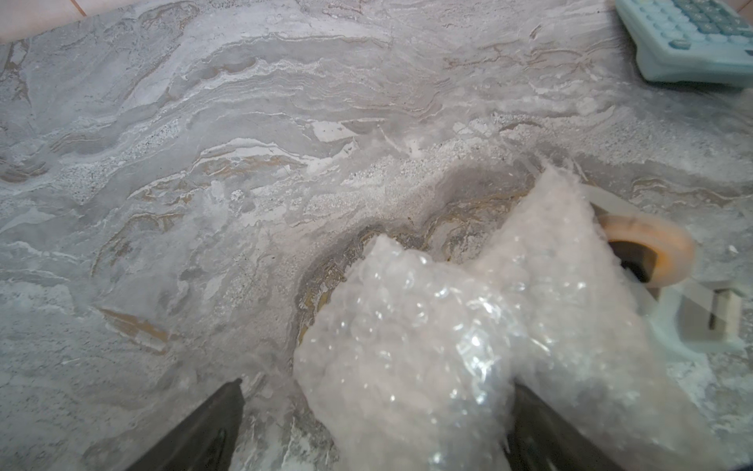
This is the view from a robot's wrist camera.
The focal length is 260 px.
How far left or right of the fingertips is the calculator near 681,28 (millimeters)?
Looks like 274 mm to the right.
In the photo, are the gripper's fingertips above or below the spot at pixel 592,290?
In the photo, the gripper's fingertips are below the spot at pixel 592,290.
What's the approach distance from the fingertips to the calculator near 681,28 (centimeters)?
22.4 cm or so.
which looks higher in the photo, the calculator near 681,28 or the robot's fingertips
In the photo, the calculator near 681,28 appears higher than the robot's fingertips.
